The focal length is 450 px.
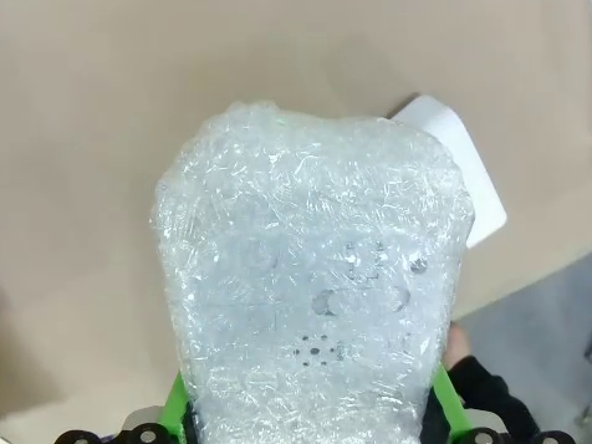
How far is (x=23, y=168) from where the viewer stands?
0.328m

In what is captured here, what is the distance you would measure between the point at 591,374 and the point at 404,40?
3203 millimetres

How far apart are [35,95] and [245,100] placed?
0.562ft

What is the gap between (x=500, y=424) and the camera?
0.350 ft

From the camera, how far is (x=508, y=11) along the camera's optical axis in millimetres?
364

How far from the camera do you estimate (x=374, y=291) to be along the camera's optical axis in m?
0.111

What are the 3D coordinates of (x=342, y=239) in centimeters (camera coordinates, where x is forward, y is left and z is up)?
(10.7, -1.1, -0.4)

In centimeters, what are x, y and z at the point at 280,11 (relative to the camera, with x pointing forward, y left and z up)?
(32.6, 1.1, 16.4)

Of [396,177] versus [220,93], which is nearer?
[396,177]

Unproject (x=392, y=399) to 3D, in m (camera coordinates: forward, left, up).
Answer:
(0.120, -0.028, -0.051)

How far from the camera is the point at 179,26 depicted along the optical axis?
1.030 ft

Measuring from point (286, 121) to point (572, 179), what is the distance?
0.496m

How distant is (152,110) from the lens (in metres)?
0.338

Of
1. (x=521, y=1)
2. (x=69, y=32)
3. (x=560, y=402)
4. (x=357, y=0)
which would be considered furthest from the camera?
(x=560, y=402)

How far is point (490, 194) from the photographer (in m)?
0.366

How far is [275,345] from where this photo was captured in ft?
0.370

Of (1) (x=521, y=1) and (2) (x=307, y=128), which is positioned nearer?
(2) (x=307, y=128)

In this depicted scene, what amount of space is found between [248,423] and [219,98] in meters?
0.280

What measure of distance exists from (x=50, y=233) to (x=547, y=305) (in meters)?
2.248

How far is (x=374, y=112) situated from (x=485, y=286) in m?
0.274

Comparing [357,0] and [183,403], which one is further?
[357,0]

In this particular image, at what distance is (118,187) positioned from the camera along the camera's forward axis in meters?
0.359

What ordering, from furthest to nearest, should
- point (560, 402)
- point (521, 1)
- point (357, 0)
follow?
point (560, 402)
point (521, 1)
point (357, 0)
